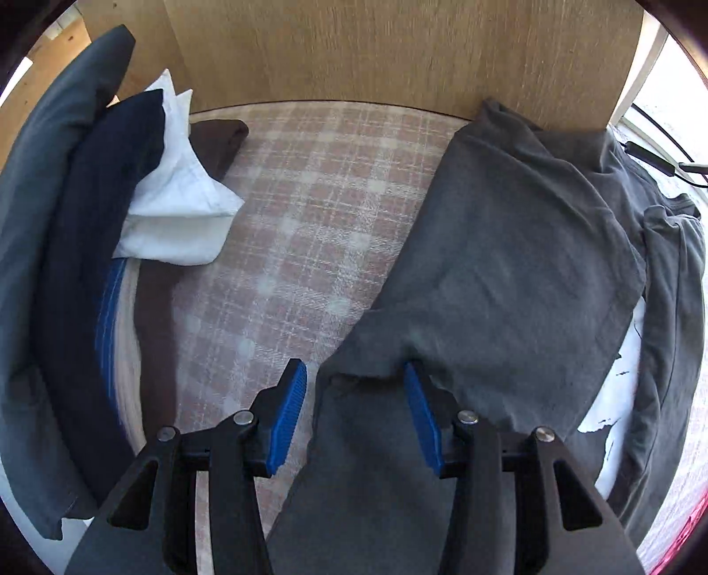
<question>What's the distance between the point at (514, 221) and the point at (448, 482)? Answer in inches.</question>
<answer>5.6</answer>
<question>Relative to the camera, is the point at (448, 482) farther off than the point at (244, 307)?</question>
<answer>no</answer>
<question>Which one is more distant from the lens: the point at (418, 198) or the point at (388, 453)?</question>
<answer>point at (418, 198)</answer>
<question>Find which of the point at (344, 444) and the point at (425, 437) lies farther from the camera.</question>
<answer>point at (344, 444)</answer>
